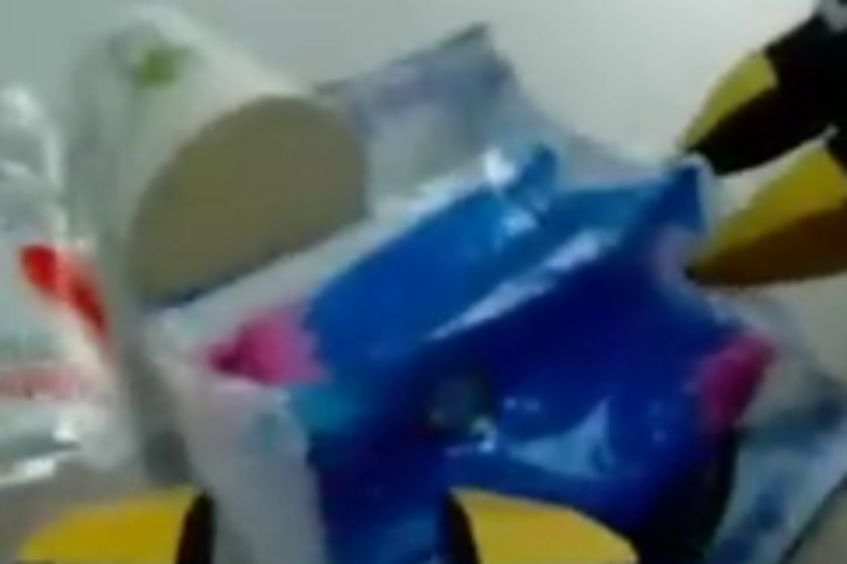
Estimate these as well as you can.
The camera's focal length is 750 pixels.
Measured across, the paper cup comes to 58 mm.
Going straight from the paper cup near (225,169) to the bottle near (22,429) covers 78 mm.
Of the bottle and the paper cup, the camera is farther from the paper cup.
